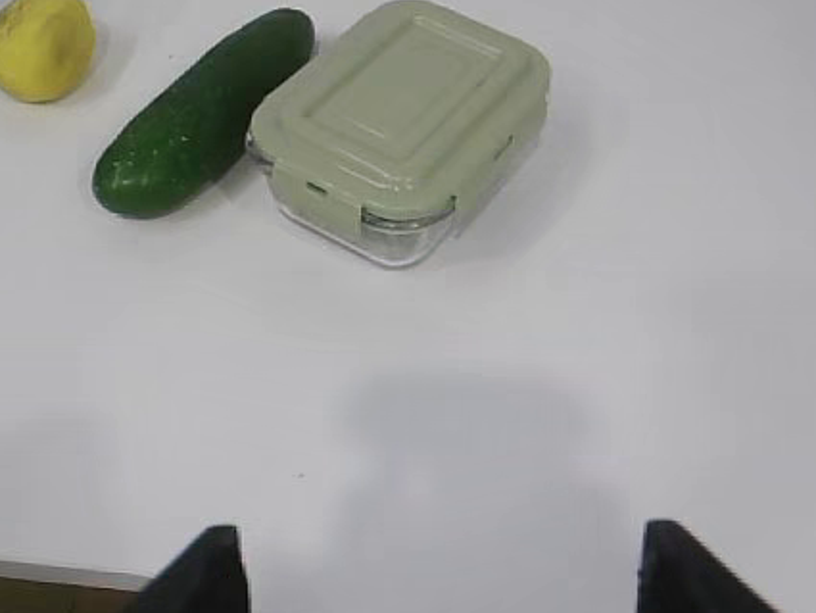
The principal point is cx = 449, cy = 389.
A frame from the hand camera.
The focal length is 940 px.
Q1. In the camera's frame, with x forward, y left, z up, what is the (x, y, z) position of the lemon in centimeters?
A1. (46.6, 20.2, 16.9)

